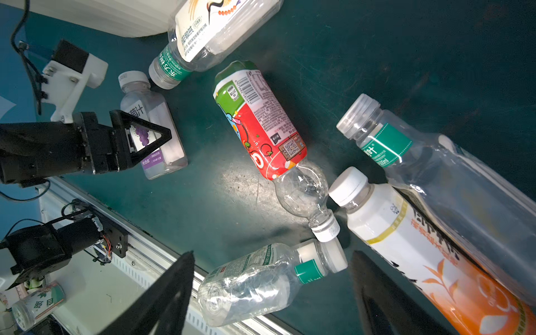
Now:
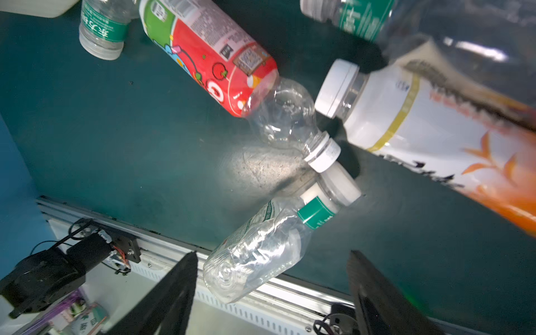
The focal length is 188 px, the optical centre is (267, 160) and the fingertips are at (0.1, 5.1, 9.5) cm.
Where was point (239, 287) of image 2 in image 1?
[223, 313]
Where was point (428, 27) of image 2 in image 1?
[420, 180]
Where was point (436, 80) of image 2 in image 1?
[417, 207]
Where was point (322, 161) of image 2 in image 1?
[325, 235]
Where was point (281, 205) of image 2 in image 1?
[280, 253]
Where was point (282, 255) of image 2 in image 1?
[274, 299]
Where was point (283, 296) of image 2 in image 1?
[255, 327]
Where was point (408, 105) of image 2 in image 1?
[395, 224]
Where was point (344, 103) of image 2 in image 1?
[352, 202]
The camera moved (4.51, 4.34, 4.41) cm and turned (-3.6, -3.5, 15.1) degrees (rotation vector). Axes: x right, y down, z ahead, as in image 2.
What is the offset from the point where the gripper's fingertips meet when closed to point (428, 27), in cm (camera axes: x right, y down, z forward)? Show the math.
Same point in image 1: (420, 180)
Lens distortion: small, but non-square pixels can throw off triangulation
Depth: about 11.1 cm
Right of the camera: about 9.6 cm
Down from the camera: about -7.4 cm
From the fingertips = (right, down, depth) - fingertips = (9.6, -7.4, 11.1) - (0.1, 5.1, 9.5) = (9.5, -12.5, 1.6) cm
Between the fingers? no
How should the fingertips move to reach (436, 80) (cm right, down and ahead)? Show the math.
Same point in image 1: (417, 207)
Lens distortion: small, but non-square pixels can throw off triangulation
Depth: about 12.6 cm
Right of the camera: about 11.4 cm
Down from the camera: about -5.0 cm
From the fingertips = (right, down, depth) - fingertips = (11.4, -5.0, 12.6) - (0.1, 5.1, 9.5) = (11.3, -10.1, 3.1) cm
Between the fingers? no
